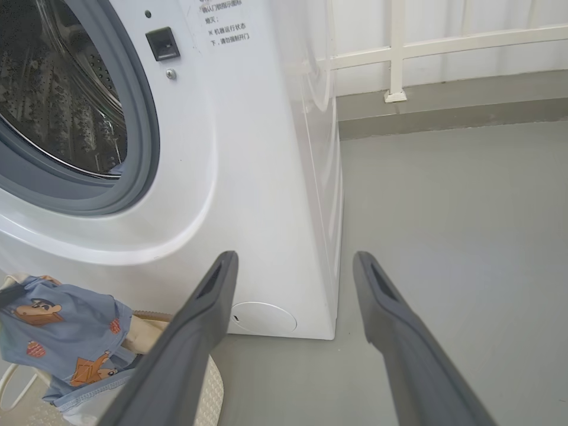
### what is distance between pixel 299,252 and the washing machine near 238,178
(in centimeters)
11.1 centimetres

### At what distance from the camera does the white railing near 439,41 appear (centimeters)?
81.4 centimetres

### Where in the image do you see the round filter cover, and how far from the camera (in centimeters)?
262,316, 43.4 centimetres

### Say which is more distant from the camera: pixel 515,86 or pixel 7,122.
pixel 515,86

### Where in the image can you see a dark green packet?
no dark green packet in view

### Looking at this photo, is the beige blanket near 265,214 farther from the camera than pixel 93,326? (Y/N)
not in frame

